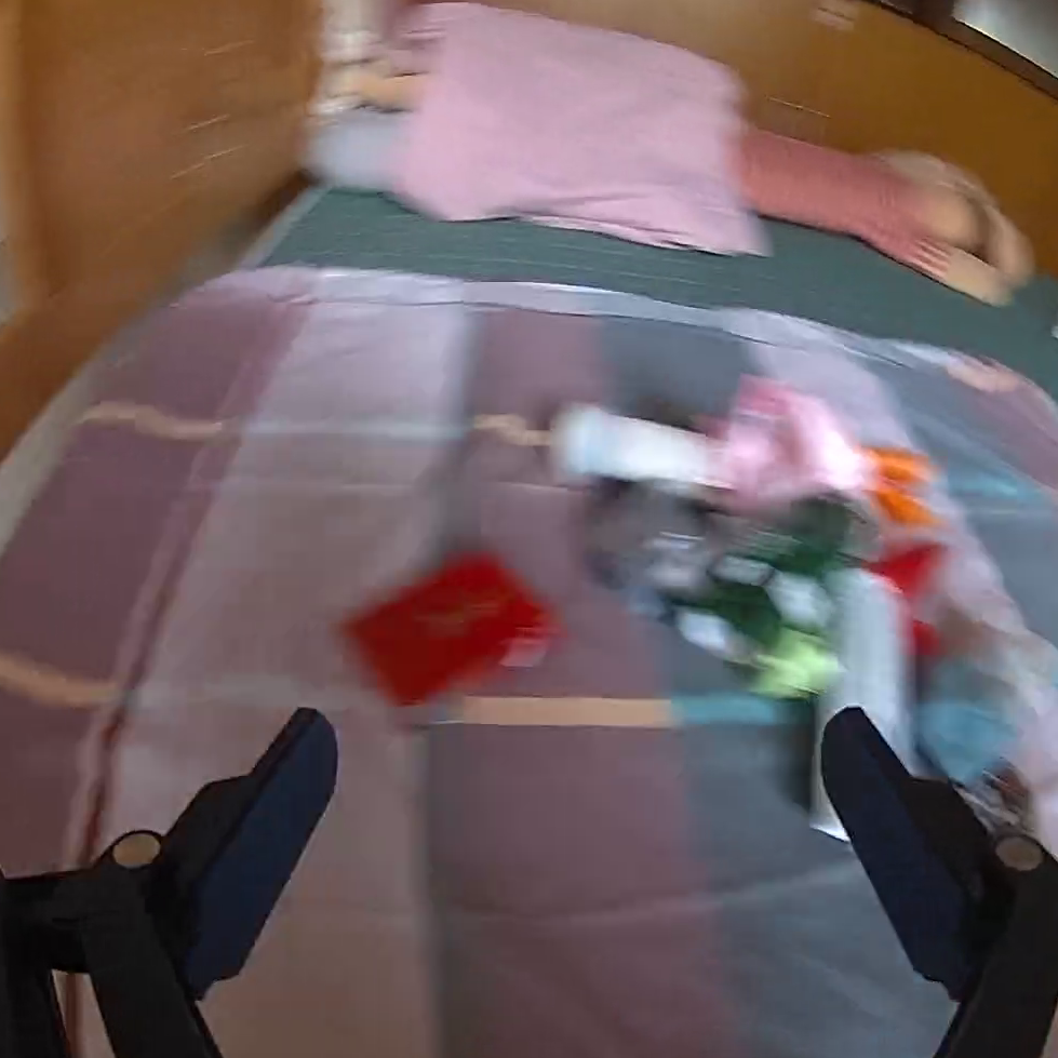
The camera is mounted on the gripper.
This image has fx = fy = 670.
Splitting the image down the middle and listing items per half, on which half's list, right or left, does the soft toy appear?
Right.
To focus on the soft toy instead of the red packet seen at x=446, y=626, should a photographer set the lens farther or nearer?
Farther.
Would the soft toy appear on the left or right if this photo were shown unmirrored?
Right.
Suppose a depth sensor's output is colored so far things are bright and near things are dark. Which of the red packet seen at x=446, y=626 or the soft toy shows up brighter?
The soft toy.
